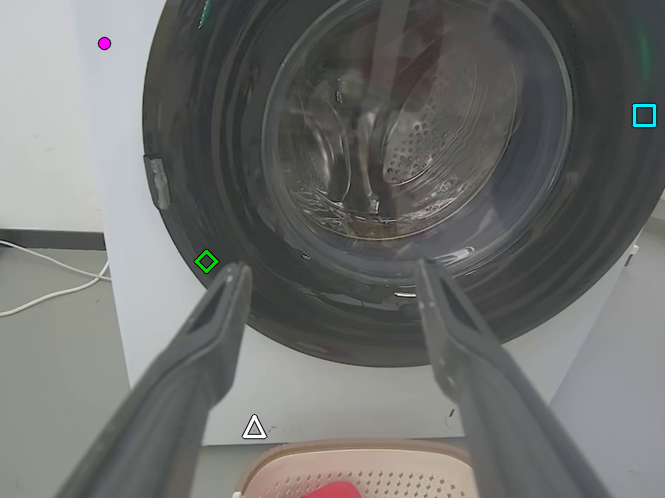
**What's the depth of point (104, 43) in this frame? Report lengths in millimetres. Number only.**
350

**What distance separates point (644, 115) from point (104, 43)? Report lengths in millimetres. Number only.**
488

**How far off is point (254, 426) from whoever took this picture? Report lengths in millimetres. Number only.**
617

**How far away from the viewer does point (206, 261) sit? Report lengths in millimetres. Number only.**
429

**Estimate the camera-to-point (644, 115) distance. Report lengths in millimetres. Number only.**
385

